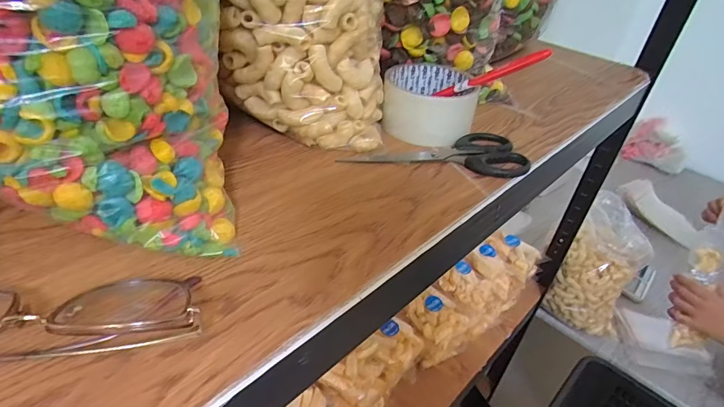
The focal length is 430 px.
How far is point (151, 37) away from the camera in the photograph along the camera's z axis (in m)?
0.20

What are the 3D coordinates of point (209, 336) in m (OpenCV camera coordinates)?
(-0.071, 0.062, 0.200)

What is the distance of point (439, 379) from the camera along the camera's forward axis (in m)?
0.68

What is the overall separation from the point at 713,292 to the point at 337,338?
0.74 metres

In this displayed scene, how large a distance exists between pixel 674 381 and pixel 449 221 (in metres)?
0.81

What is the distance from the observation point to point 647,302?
1023 mm

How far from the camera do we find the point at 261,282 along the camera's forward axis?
228 millimetres

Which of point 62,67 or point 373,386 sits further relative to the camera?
point 373,386

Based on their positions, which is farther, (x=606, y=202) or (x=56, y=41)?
(x=606, y=202)

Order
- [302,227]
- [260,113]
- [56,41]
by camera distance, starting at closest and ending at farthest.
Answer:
[56,41], [302,227], [260,113]

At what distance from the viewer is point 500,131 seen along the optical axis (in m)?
0.40

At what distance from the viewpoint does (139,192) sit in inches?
8.40

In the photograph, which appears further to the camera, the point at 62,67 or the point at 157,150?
the point at 157,150

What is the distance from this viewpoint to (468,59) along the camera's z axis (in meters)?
0.42

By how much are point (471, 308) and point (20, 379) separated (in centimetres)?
59.5

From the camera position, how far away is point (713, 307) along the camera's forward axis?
67.5 centimetres

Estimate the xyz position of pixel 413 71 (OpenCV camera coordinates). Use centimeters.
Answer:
(4.9, -12.6, 40.8)

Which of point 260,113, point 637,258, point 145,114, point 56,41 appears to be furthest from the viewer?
point 637,258

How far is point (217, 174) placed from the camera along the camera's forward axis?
0.26 meters

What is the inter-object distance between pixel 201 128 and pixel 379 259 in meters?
0.13

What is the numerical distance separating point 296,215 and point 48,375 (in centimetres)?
14.6

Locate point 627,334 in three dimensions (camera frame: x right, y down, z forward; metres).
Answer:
(0.548, 0.269, 0.880)

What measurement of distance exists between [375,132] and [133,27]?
0.20 meters
